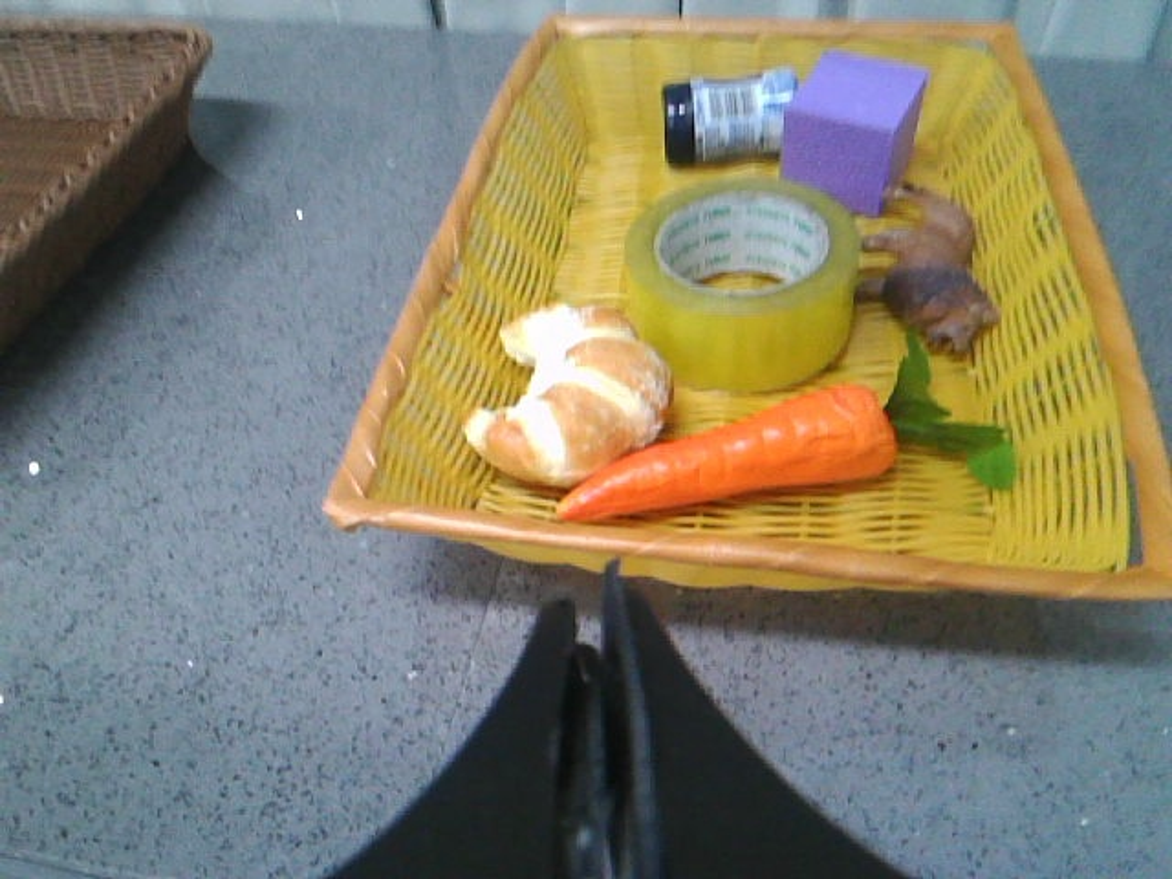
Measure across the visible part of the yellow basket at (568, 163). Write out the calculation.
Actual span ≈ 29.6 cm
Edge pixels: (410, 291), (1126, 313)
Apparent span = √((1126 − 410)² + (313 − 291)²) = 716 px
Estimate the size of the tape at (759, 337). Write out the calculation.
Actual span ≈ 10.2 cm
Edge pixels: (627, 284), (854, 284)
Apparent span = 854 − 627 = 227 px
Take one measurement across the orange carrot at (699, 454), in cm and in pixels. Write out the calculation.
Actual span ≈ 11.9 cm
Edge pixels: (597, 470), (890, 426)
Apparent span = √((890 − 597)² + (470 − 426)²) = 296 px
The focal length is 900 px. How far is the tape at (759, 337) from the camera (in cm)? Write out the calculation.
Distance = focal length × actual span ÷ apparent span = 900 × 10.2 ÷ 227 = 40.4 cm
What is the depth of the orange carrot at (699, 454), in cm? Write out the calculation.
Distance = focal length × actual span ÷ apparent span = 900 × 11.9 ÷ 296 = 36.2 cm
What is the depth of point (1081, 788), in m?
0.311
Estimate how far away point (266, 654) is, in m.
0.359
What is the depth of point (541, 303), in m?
0.475
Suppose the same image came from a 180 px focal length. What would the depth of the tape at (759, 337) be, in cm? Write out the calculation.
Distance = focal length × actual span ÷ apparent span = 180 × 10.2 ÷ 227 = 8.1 cm
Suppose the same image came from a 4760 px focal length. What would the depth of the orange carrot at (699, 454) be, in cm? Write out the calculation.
Distance = focal length × actual span ÷ apparent span = 4760 × 11.9 ÷ 296 = 191.4 cm
